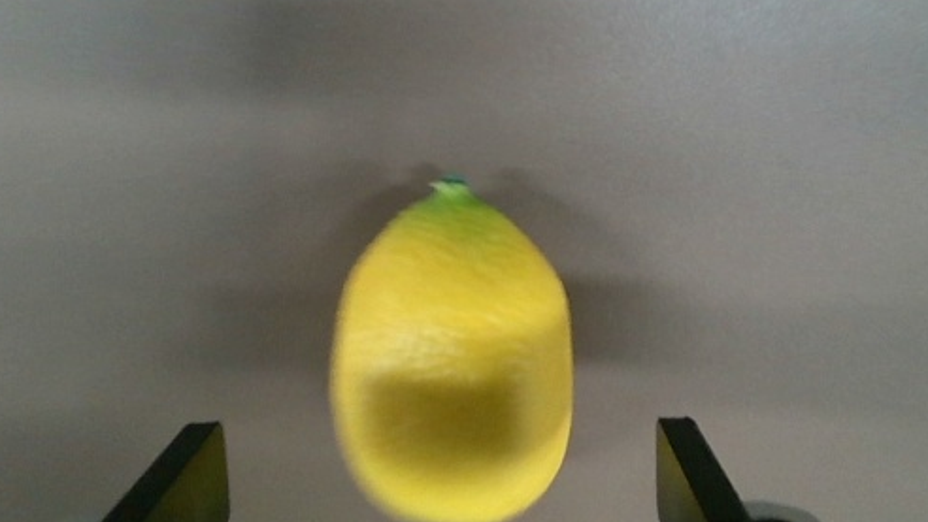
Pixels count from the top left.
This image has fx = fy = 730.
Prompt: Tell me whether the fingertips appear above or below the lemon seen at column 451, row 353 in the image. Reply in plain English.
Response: The fingertips appear below the lemon seen at column 451, row 353 in the image.

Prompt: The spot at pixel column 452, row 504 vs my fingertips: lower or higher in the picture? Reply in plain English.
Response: The spot at pixel column 452, row 504 is lower in the picture.

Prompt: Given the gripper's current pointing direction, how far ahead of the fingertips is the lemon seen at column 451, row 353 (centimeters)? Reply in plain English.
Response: Measured along the approach axis, the fingertips are short of the lemon seen at column 451, row 353 by 0.6 cm.

